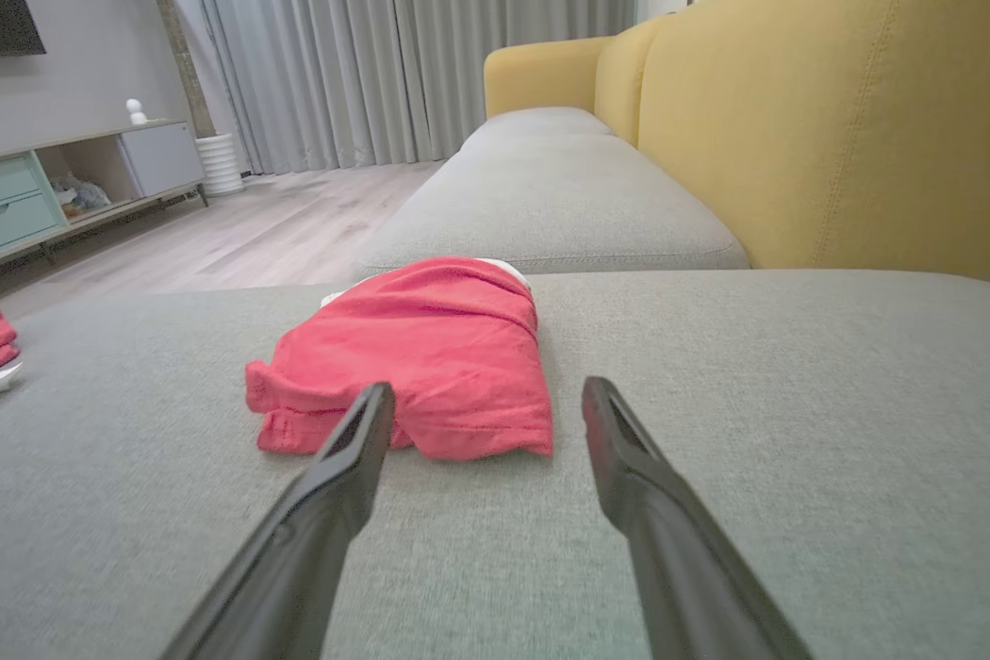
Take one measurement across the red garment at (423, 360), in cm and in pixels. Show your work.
Real size ≈ 15.6 cm
Endpoints: (246, 371), (537, 354)
Size in the image = √((537 - 246)² + (371 - 354)²) = 291 px
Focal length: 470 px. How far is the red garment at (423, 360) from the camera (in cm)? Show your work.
Distance from the camera = focal length × real size / size in the image = 470 × 15.6 / 291 = 25.2 cm
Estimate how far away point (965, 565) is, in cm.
17.3
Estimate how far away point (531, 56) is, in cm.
251.3
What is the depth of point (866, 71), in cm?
45.0
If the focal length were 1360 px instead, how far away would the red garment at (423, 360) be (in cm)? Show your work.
Distance from the camera = focal length × real size / size in the image = 1360 × 15.6 / 291 = 72.9 cm
